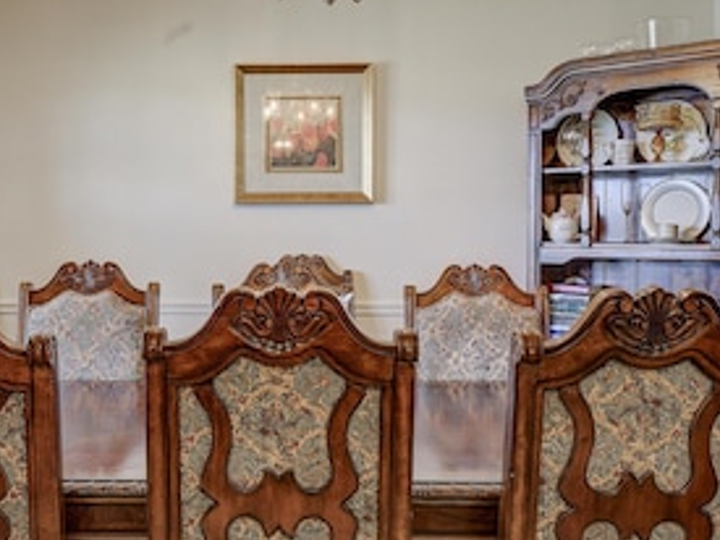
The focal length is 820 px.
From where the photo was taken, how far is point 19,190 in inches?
146

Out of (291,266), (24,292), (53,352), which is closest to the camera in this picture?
(53,352)

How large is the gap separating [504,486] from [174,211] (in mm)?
2618

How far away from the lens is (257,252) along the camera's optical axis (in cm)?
384

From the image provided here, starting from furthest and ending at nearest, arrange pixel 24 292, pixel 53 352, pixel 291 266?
pixel 291 266, pixel 24 292, pixel 53 352

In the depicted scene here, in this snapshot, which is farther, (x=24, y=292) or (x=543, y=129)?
(x=543, y=129)

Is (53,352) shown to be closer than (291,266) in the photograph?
Yes

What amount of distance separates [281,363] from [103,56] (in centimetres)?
283

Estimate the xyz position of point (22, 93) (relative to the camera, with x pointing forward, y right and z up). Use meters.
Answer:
(3.71, -1.59, 0.83)

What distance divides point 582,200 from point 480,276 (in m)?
1.07

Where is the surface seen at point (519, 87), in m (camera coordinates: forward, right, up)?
(3.98, 0.72, 0.85)

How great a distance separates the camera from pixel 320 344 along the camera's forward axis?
1389mm

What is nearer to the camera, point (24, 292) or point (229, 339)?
point (229, 339)

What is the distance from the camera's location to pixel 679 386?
1.49 metres

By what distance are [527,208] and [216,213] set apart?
1448 millimetres

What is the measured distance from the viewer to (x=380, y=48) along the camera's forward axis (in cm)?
390

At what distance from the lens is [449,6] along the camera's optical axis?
393 cm

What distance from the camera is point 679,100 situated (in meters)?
3.74

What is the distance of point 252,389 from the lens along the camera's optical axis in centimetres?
140

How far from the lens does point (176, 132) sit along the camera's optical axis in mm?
3781

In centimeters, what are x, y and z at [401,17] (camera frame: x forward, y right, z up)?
(391, 18, 118)

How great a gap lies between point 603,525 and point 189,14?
9.96 ft

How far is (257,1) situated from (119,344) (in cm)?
186
